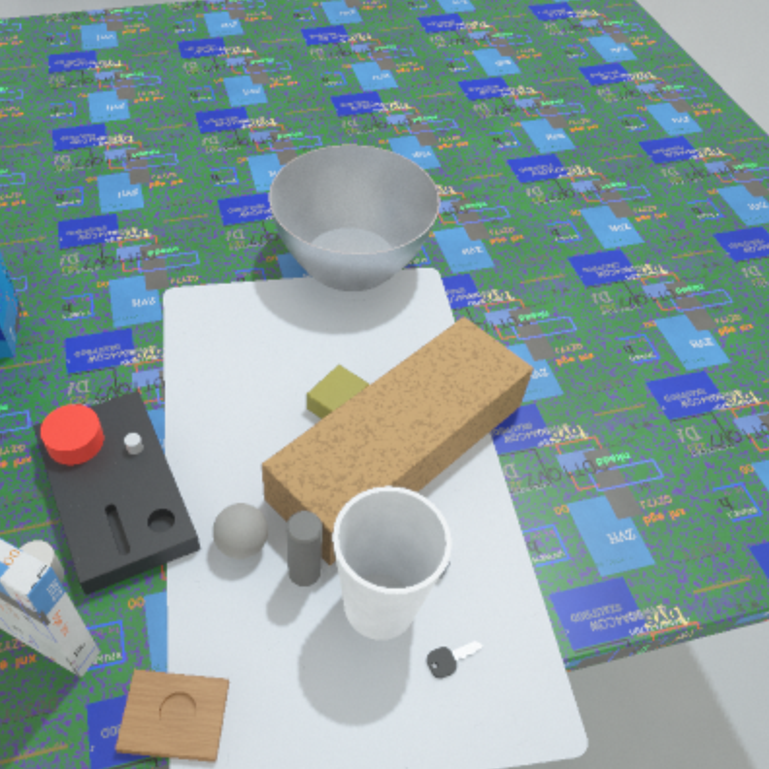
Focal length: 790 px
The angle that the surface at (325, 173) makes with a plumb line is 18 deg.
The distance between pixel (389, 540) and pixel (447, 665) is 9 cm.
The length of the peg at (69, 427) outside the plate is 2 cm.
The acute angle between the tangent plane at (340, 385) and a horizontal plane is 0 deg.
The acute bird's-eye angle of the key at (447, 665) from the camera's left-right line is 25 deg.
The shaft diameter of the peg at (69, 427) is 4 cm.
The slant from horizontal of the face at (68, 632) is 90 deg.
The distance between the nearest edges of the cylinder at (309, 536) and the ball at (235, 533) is 2 cm.
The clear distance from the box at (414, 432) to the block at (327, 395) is 1 cm.
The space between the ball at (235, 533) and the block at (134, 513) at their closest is 1 cm.
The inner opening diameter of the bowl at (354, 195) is 15 cm.
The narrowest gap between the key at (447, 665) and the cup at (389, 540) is 2 cm.
